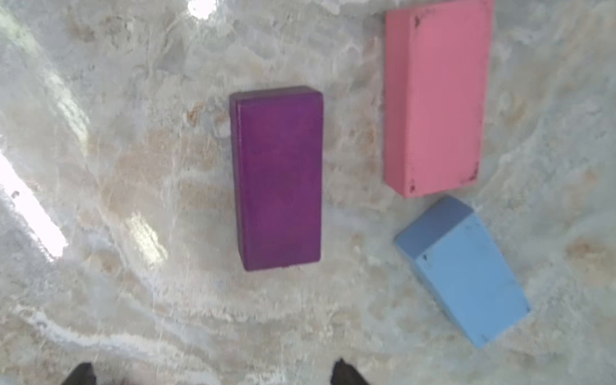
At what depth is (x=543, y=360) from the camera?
236 millimetres

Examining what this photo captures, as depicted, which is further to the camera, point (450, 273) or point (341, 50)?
point (450, 273)

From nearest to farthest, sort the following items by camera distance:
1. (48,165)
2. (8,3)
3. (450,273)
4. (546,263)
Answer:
(8,3), (48,165), (450,273), (546,263)

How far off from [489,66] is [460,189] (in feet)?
0.151

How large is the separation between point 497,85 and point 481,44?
31mm

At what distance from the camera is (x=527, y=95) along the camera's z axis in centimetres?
16.9

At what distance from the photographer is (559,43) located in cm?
16.4

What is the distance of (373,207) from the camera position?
0.162 metres

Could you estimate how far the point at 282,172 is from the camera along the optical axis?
0.127m

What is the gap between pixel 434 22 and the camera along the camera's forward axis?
4.99 inches

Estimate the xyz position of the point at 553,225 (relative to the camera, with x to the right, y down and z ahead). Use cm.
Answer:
(10.5, 1.3, 20.0)

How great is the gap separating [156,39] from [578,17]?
0.507 feet

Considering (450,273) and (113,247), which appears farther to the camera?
(450,273)

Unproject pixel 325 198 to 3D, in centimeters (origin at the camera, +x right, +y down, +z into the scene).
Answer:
(0.5, 0.2, 15.4)

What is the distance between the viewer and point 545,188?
190 mm

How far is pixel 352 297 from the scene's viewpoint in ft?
0.578

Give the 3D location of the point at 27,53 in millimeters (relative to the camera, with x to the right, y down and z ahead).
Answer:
(-86, -40, 98)

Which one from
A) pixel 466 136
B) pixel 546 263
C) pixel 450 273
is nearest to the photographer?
pixel 466 136

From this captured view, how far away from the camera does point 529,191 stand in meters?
0.188

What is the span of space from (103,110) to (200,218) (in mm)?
51

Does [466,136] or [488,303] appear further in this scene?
[488,303]

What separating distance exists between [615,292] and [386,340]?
121 mm

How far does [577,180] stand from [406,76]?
10.7 cm
